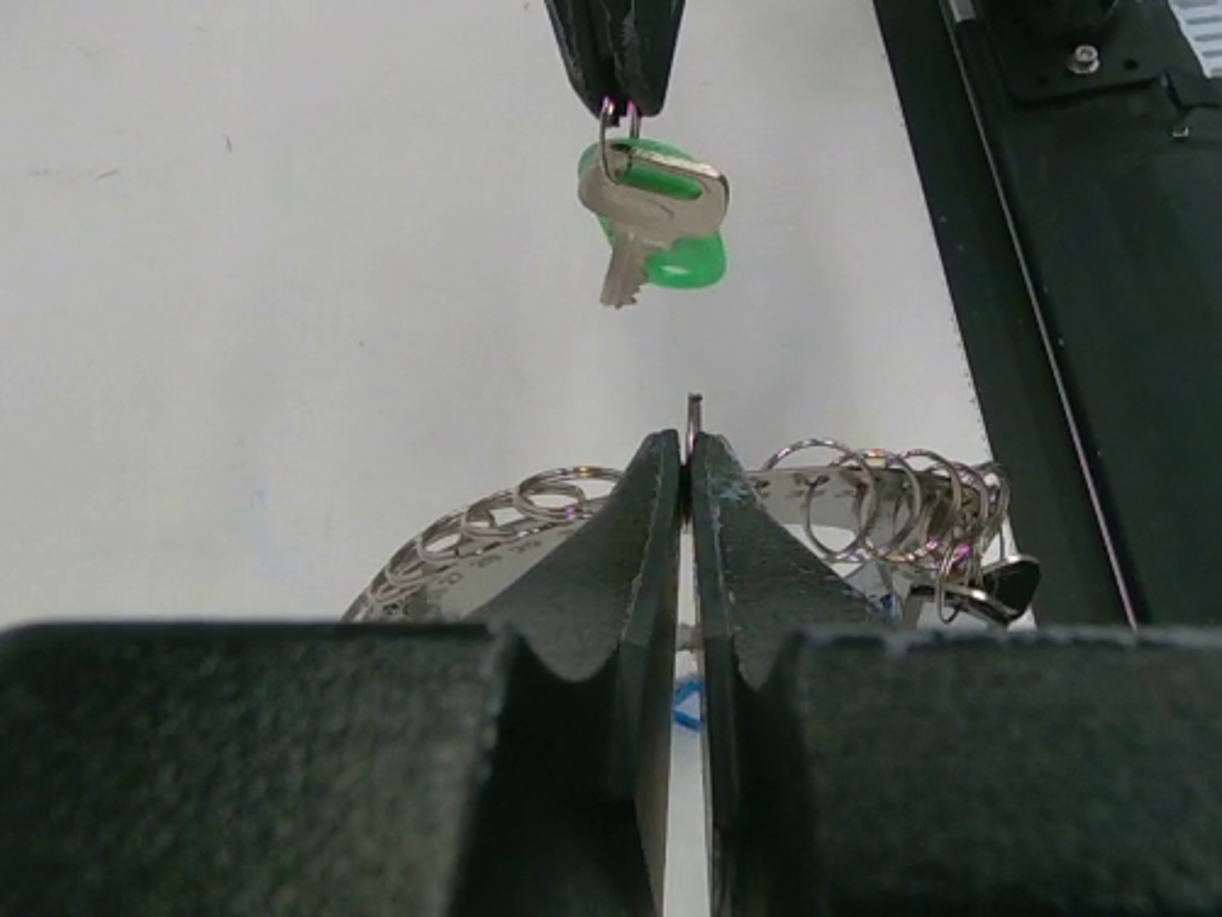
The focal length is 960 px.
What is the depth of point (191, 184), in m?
0.491
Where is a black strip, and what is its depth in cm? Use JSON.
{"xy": [1013, 374], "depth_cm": 39.1}
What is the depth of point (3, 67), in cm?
55.6
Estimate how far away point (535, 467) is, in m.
0.390
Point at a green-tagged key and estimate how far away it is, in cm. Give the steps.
Pixel: (659, 191)
Opposite edges: (604, 226), (725, 199)
Size in the image = sqrt((725 - 604)^2 + (226 - 199)^2) = 124 px
Actual size ≈ 2.1 cm
Depth = focal length * actual size / size in the image = 960 * 2.1 / 124 = 16.3 cm
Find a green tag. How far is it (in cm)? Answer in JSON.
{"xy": [693, 264], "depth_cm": 17.1}
